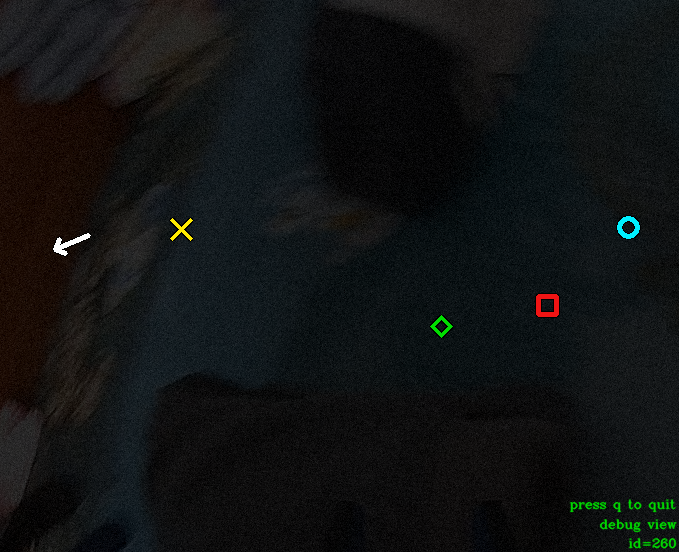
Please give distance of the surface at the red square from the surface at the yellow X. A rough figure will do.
511 mm
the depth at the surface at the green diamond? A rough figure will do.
283 mm
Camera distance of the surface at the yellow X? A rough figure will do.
647 mm
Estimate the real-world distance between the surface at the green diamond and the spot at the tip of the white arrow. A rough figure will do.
971 mm
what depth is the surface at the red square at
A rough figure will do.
239 mm
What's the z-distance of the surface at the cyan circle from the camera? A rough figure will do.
222 mm
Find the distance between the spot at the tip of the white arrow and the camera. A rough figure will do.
995 mm
